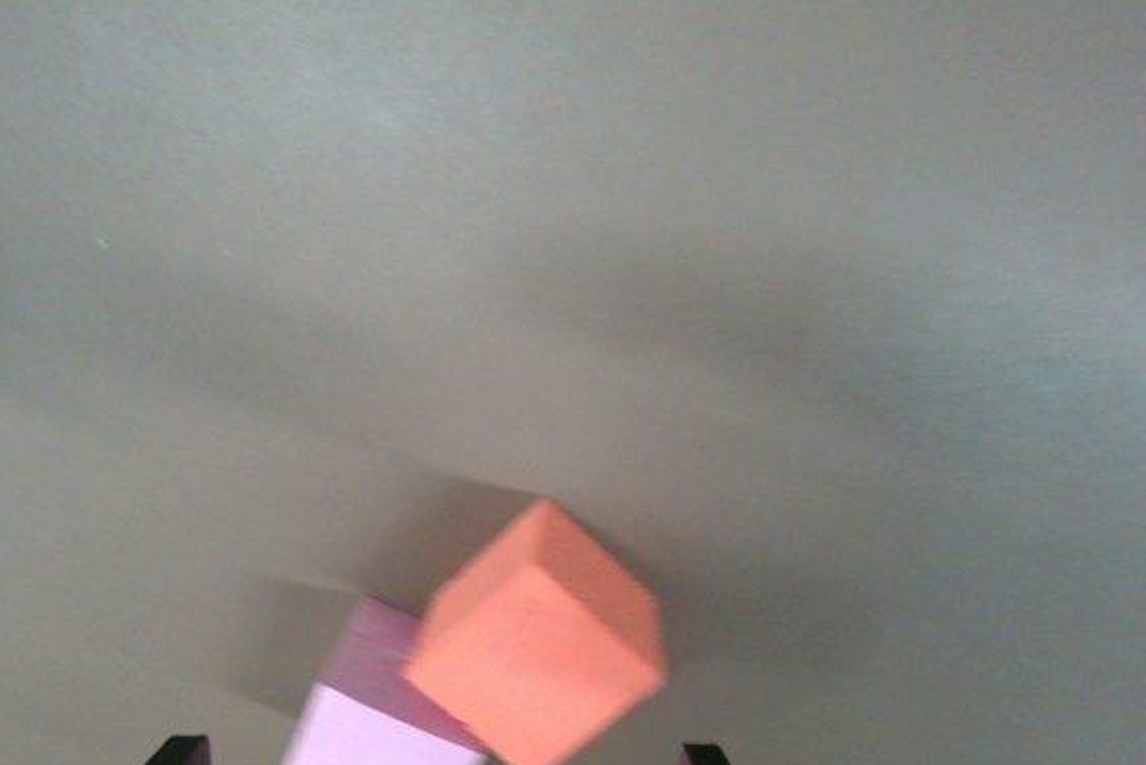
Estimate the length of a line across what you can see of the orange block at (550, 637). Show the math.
Actual size ≈ 8.2 cm
Edges: (464, 723), (621, 567)
Apparent size = sqrt((621 - 464)^2 + (723 - 567)^2) = 221 px
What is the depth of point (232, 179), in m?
0.277
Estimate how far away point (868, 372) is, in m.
0.276
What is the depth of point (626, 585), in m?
0.299
